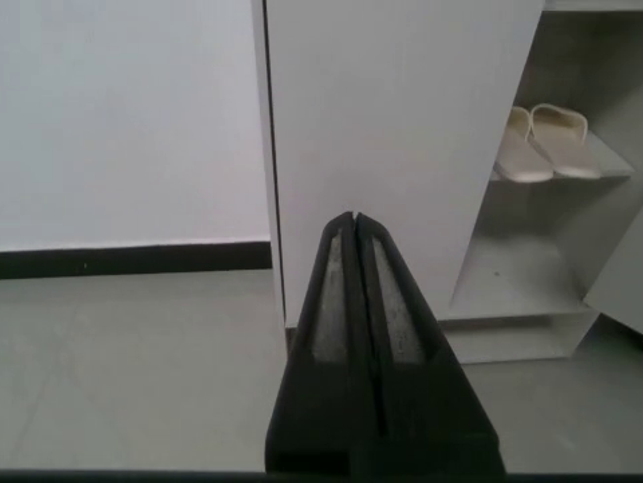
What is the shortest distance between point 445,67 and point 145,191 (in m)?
0.501

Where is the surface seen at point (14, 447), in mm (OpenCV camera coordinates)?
(-408, 273, 566)

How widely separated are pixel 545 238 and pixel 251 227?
47.9cm

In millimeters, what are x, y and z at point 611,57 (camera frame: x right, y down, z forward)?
(363, -231, 548)

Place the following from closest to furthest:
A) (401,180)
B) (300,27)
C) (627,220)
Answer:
(300,27)
(401,180)
(627,220)

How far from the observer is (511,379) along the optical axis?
0.653 metres

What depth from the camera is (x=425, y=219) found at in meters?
0.457

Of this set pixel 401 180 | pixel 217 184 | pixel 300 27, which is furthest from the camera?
pixel 217 184

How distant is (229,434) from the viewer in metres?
0.584

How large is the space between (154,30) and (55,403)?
20.70 inches

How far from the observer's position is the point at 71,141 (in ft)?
2.036

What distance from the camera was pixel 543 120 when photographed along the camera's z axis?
21.87 inches

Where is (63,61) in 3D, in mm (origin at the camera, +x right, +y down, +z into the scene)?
(-328, -229, 552)

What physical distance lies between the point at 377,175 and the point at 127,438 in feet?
1.573

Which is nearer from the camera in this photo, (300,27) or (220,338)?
(300,27)

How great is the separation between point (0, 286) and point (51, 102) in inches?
14.95

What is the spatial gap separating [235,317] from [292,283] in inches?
10.41

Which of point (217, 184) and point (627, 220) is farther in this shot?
point (217, 184)

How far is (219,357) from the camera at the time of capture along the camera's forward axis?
0.668 metres

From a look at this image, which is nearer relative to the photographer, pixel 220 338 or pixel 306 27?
pixel 306 27

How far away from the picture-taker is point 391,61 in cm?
34.7

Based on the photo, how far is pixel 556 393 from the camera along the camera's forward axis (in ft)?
2.093

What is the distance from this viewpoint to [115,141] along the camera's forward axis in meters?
0.626
